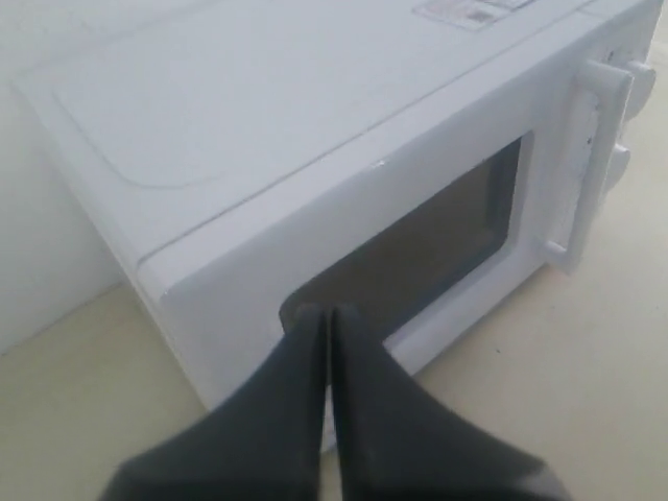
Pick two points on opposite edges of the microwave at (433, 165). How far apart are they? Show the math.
True size ≈ 36.7 cm
Opposite edges: (94, 224), (623, 133)
Size in the image = √((623 − 94)² + (224 − 133)²) = 537 px
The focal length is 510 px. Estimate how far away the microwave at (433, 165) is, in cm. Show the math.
Distance from the camera = focal length × true size / size in the image = 510 × 36.7 / 537 = 34.9 cm
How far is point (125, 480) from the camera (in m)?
0.051
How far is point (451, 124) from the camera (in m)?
0.318
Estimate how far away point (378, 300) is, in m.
0.379
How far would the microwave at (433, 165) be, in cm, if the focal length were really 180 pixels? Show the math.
Distance from the camera = focal length × true size / size in the image = 180 × 36.7 / 537 = 12.3 cm
